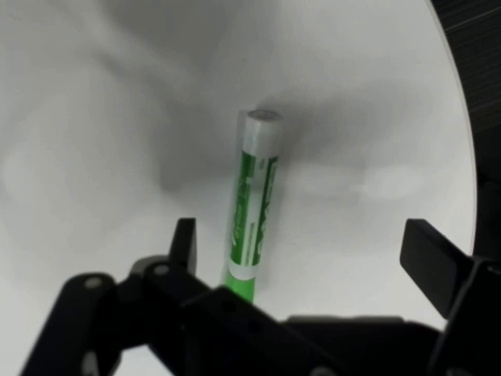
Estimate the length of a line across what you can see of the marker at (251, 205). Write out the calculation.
Real span ≈ 1.8 cm
Endpoints: (233, 203), (269, 207)
Span in pixels = sqrt((269 - 233)^2 + (207 - 203)^2) = 36 px
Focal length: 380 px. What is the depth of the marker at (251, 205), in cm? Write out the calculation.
Distance from the camera = focal length * real span / span in pixels = 380 * 1.8 / 36 = 19.0 cm
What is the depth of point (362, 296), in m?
0.240
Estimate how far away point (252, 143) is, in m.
0.177
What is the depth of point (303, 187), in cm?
20.4
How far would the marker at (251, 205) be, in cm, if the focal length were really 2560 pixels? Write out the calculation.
Distance from the camera = focal length * real span / span in pixels = 2560 * 1.8 / 36 = 128.0 cm
